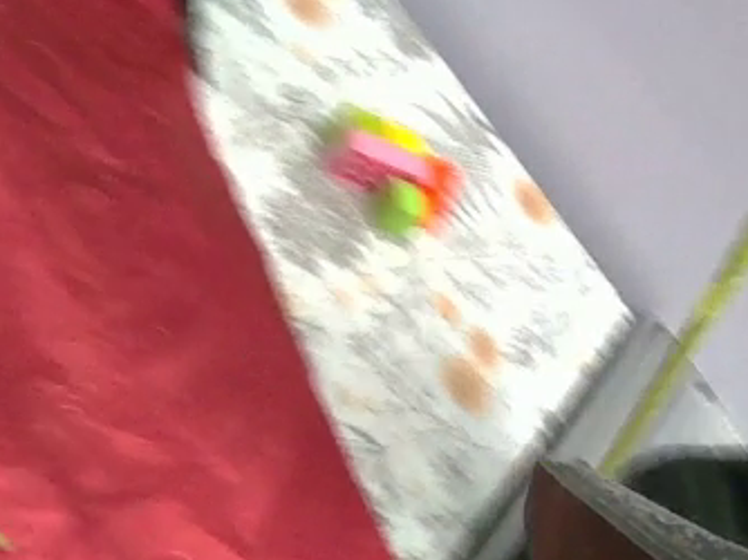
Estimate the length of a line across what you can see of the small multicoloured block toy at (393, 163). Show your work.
Actual span ≈ 5.6 cm
Opposite edges: (372, 206), (410, 130)
Apparent span = √((410 - 372)² + (206 - 130)²) = 85 px
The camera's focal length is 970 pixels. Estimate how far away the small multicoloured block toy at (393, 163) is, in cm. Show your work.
Distance from the camera = focal length × actual span / apparent span = 970 × 5.6 / 85 = 63.9 cm
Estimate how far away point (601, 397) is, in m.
0.71
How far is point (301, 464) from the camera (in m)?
0.52
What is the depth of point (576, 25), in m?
0.73
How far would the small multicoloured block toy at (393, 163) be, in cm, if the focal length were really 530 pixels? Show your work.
Distance from the camera = focal length × actual span / apparent span = 530 × 5.6 / 85 = 34.9 cm
